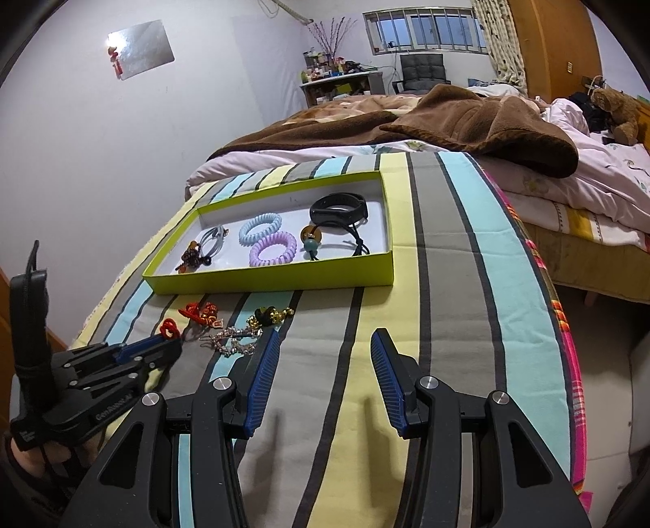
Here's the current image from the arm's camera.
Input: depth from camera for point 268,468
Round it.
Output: 0.11 metres
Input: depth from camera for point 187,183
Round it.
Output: 0.76 metres
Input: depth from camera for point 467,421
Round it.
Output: 0.06 metres
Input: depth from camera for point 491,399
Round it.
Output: 0.06 metres
